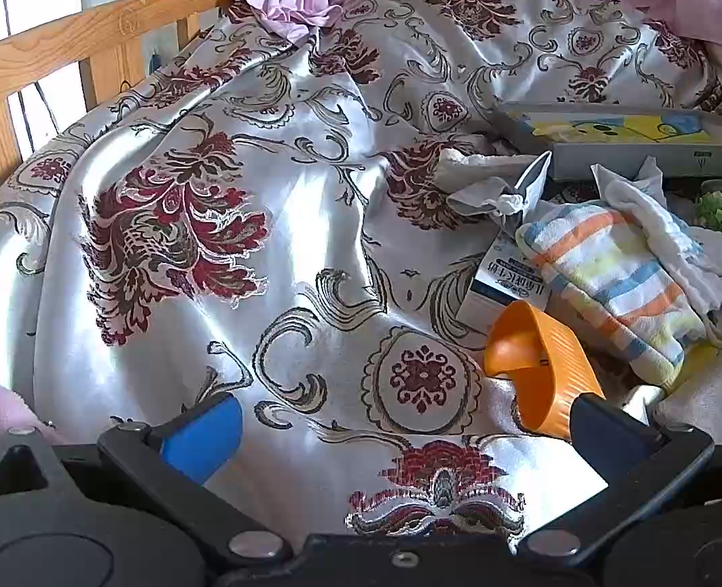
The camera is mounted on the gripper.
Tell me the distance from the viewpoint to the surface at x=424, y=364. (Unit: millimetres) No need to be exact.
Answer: 283 mm
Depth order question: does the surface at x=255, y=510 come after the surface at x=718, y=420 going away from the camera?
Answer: no
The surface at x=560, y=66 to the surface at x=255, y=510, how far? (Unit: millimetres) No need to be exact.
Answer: 728 mm
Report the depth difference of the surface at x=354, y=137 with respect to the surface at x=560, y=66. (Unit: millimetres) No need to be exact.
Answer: -166 mm
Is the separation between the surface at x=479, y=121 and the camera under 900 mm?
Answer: yes
